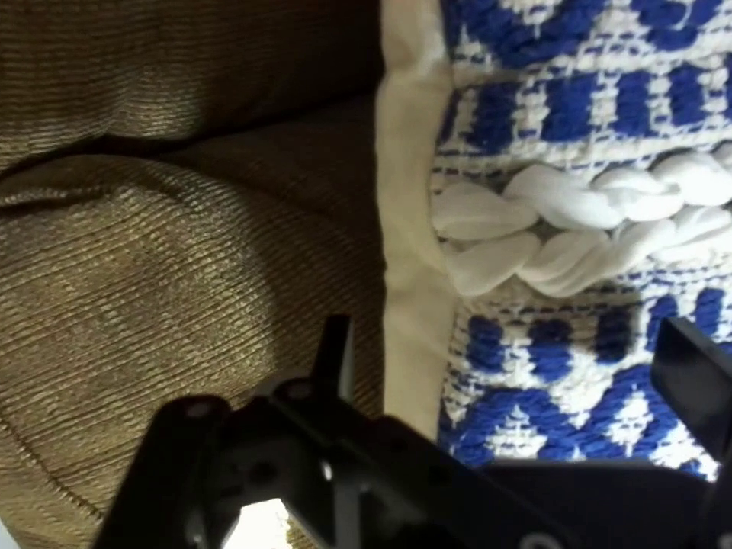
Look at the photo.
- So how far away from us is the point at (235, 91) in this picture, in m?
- 0.29 metres
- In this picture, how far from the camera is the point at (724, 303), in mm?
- 159 millimetres
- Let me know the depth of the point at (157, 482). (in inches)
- 4 inches
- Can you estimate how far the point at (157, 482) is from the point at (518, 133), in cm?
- 11 centimetres
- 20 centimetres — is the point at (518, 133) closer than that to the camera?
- yes
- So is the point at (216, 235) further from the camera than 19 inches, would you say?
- no
